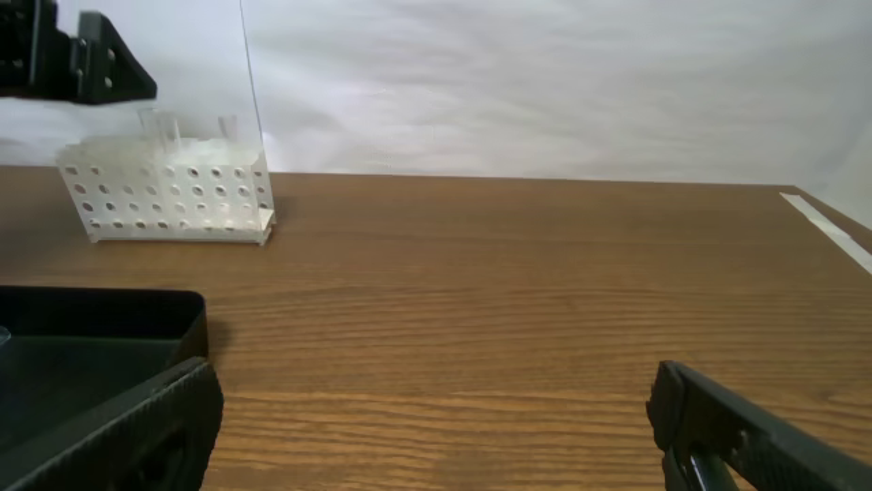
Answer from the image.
### If the photo were flipped vertically, which side would the white rack seen at <172, 202> be on, left or right?
a: right
b: left
b

### Which way does the white rack seen at <172, 202> travel if it's shoved inward, toward the photo's middle, left or right?
a: left
b: right
b

### If this photo were placed immediately to the left of another photo, would the black tray seen at <101, 334> be closer to the join than to this photo's outer edge?
a: no
b: yes
a

### Suppose the picture is shown in a mirror. Does the black tray seen at <101, 334> then appear on the left?
a: no
b: yes
a

